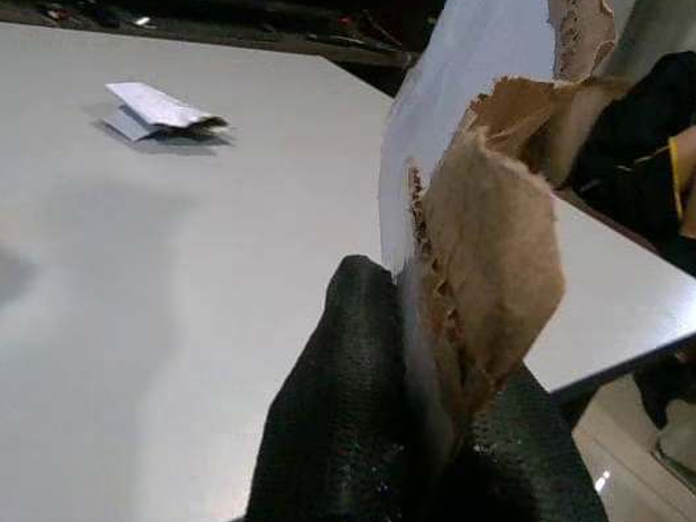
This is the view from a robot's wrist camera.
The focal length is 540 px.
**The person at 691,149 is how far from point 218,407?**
1.429 metres

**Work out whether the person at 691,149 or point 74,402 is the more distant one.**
the person at 691,149

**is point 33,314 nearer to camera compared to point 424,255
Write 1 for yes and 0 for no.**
0

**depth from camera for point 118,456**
0.198 metres

